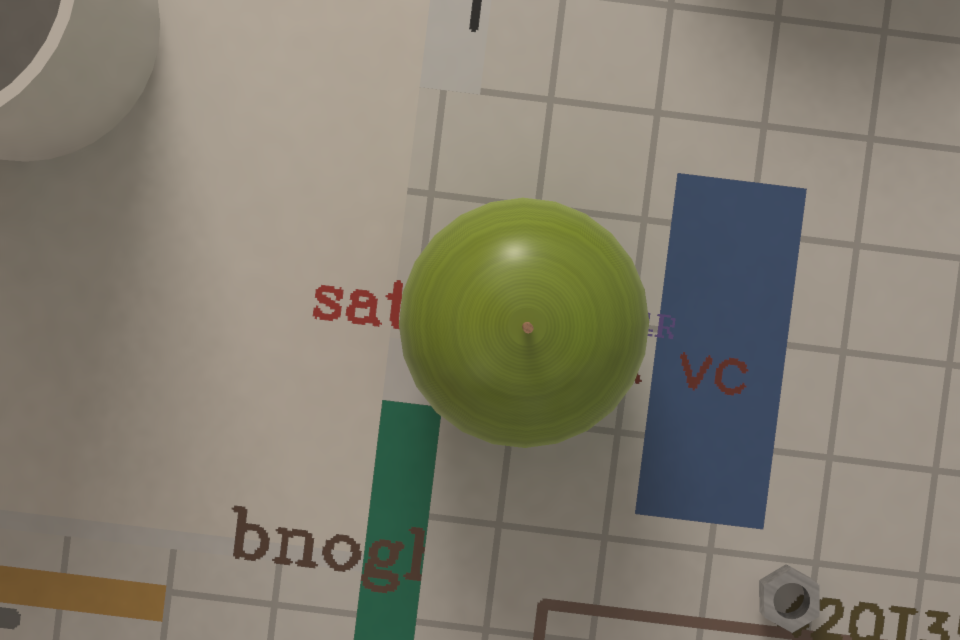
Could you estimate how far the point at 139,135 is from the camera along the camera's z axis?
1.540 ft

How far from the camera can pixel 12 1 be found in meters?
0.464

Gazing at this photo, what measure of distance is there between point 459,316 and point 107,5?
118mm

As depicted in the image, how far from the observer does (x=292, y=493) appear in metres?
0.473

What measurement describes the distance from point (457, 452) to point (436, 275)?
0.242 feet

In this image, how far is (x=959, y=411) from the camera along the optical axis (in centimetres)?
47.2

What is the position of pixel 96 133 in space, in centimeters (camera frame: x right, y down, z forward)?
(-11.0, -5.4, 46.1)

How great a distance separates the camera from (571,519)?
18.63 inches

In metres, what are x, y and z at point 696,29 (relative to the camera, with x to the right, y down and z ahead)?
(0.063, -0.085, 0.469)

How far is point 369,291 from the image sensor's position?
471 mm

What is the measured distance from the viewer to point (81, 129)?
445 millimetres

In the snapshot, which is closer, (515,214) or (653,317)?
(515,214)

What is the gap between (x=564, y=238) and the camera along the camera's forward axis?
41.7 centimetres

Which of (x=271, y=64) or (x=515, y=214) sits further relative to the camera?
(x=271, y=64)

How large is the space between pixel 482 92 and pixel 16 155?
133mm

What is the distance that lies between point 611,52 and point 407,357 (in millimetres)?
112

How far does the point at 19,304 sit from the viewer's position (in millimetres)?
471

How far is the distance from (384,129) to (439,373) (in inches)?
3.46

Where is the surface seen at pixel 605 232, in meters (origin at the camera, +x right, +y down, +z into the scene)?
(0.034, -0.023, 0.431)

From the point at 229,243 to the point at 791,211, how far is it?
165 mm

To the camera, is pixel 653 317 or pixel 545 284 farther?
pixel 653 317
